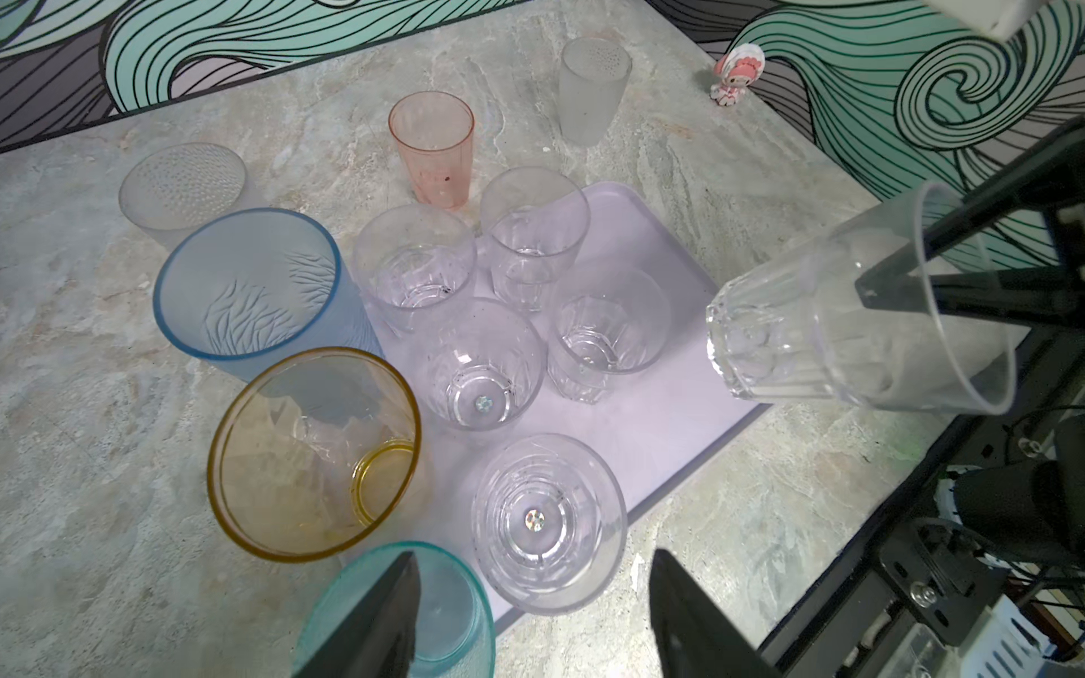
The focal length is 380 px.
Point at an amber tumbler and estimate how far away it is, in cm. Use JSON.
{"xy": [318, 436], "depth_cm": 21.3}
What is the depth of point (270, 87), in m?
0.447
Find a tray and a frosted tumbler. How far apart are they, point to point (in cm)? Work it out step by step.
Tray: at (661, 425), depth: about 32.2 cm
Frosted tumbler: at (597, 64), depth: about 39.7 cm
Offset across the image: about 34.0 cm
Depth offset = 39.7 - 32.2 = 7.5 cm
Distance = sqrt(offset across the image^2 + depth offset^2) = sqrt(34.0^2 + 7.5^2) = 34.8 cm
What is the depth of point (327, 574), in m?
0.262
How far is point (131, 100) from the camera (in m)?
0.433
